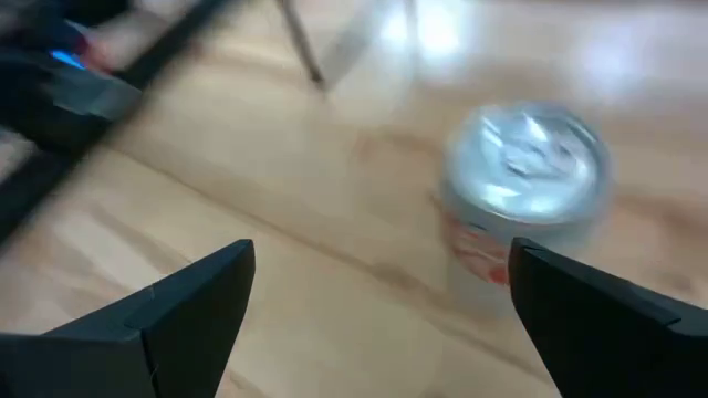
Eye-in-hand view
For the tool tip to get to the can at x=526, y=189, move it 50 mm to the right, 15 mm up and 23 mm forward.
